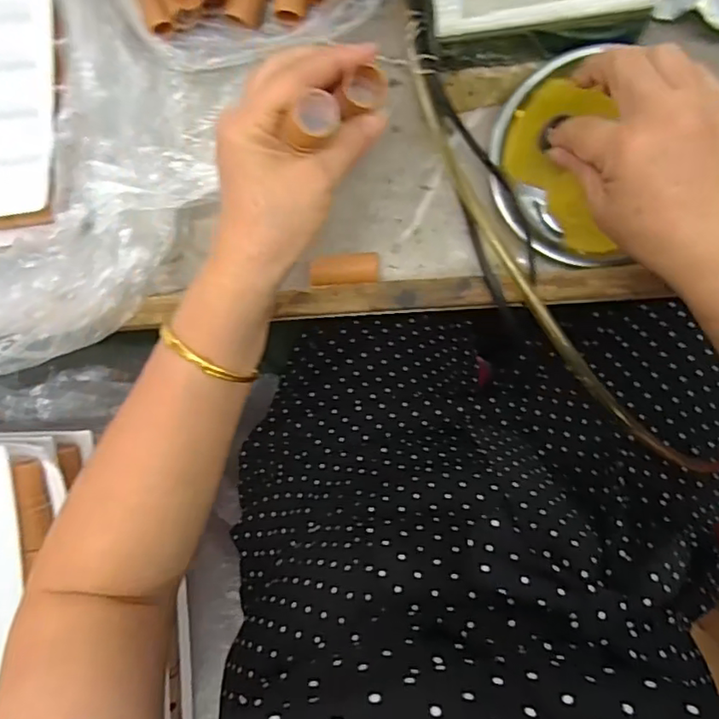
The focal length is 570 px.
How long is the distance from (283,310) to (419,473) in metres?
0.143

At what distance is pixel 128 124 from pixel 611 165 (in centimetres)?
29.5

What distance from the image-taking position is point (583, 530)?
325 mm

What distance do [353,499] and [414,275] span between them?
0.514 feet

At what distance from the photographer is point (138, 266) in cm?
36.4

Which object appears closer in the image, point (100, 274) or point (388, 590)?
point (388, 590)

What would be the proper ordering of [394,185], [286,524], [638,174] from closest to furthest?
[638,174] < [394,185] < [286,524]

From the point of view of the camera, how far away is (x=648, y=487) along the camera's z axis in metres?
0.437

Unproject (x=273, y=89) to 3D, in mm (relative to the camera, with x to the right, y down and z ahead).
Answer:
(-42, -129, 273)

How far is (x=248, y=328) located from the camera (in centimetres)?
30.5

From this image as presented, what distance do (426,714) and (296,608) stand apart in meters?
0.170

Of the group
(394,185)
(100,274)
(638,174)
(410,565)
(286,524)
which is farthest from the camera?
(286,524)

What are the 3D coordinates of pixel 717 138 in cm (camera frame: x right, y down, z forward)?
(17.0, -10.5, 27.5)

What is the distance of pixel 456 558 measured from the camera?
314 mm

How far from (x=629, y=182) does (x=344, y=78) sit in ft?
0.493

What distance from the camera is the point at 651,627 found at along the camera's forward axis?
30.8 centimetres

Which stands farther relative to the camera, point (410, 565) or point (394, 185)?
point (394, 185)

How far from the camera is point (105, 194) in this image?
0.343 meters

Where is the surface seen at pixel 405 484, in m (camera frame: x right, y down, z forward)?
(0.030, 0.083, 0.380)

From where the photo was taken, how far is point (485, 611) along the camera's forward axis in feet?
0.955

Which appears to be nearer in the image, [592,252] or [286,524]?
[592,252]

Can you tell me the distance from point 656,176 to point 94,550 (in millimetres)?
334

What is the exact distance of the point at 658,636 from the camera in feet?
1.018
